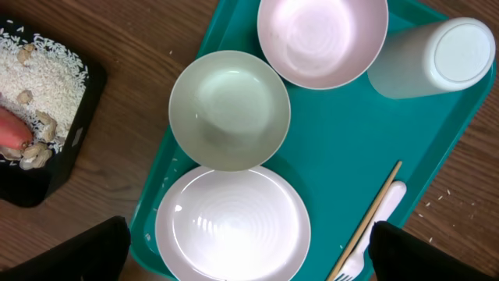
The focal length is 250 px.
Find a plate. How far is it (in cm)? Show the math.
Pixel: (232, 225)
Endpoints: (155, 223), (309, 223)
Apparent span = 309 − 155 = 154 px
Real span ≈ 18.3 cm
Depth = focal length × real span / apparent span = 250 × 18.3 / 154 = 29.7 cm
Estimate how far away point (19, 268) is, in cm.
5.7
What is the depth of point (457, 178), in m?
0.31
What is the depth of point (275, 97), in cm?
26.3
